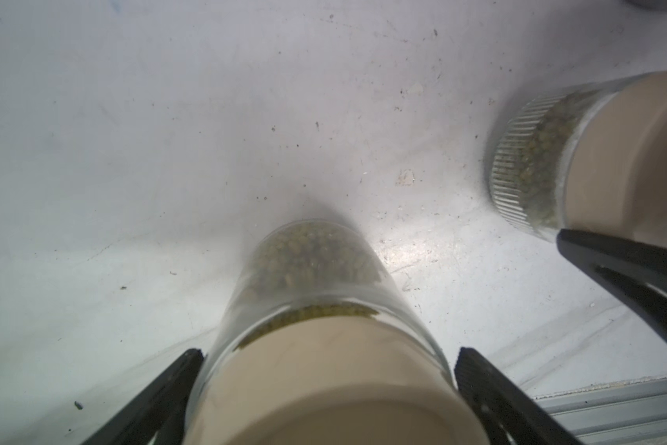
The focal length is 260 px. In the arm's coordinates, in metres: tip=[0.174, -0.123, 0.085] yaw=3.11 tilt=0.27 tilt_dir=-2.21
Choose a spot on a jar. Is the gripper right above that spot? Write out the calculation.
Jar: at (576, 154)
Where the gripper would land: (306, 268)
Gap right in the image ≈ 0.111 m
Gap up in the image ≈ 0.066 m
Image right, in the arm's axes = (cos(yaw), sin(yaw)) = (cos(3.11), sin(3.11)) = (-1.000, 0.032)
Image up, in the arm's axes = (-sin(yaw), cos(yaw)) = (-0.032, -1.000)
Move = gap right · image right + gap up · image up = 0.111 · (-1.000, 0.032) + 0.066 · (-0.032, -1.000) = (-0.113, -0.062) m
Goal = tip + move = (0.174, -0.123) + (-0.113, -0.062) = (0.061, -0.185) m
Length of the move = √((-0.113)² + (-0.062)²) = 0.129 m
Lined up (within 0.02 m)? 0.129 ≥ 0.02, so no
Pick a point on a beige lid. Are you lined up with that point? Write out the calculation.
Beige lid: at (626, 185)
Where the gripper would land: (306, 268)
Gap right in the image ≈ 0.112 m
Gap up in the image ≈ 0.056 m
Image right, in the arm's axes = (cos(yaw), sin(yaw)) = (cos(3.11), sin(3.11)) = (-1.000, 0.032)
Image up, in the arm's axes = (-sin(yaw), cos(yaw)) = (-0.032, -1.000)
Move = gap right · image right + gap up · image up = 0.112 · (-1.000, 0.032) + 0.056 · (-0.032, -1.000) = (-0.114, -0.052) m
Goal = tip + move = (0.174, -0.123) + (-0.114, -0.052) = (0.060, -0.175) m
Length of the move = √((-0.114)² + (-0.052)²) = 0.125 m
Lined up (within 0.02 m)? 0.125 ≥ 0.02, so no
